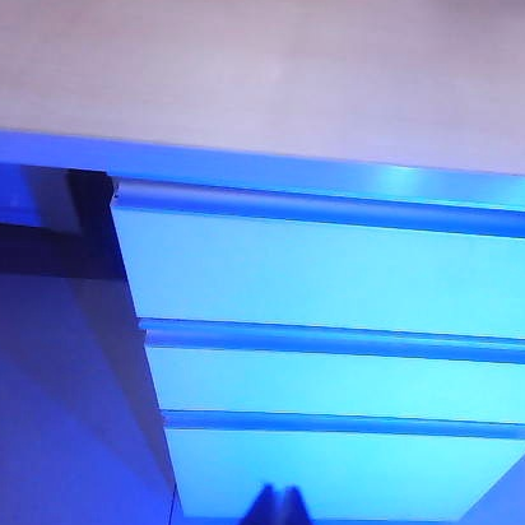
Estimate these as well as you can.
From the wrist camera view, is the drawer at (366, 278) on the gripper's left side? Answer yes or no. no
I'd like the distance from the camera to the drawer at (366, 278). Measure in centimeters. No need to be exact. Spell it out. forty-two centimetres
